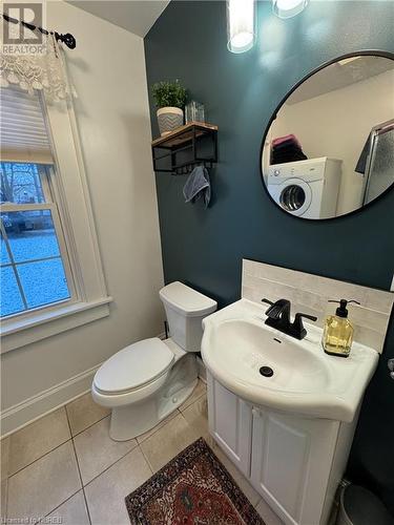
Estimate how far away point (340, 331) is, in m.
0.75
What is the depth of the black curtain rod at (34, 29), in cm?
112.6
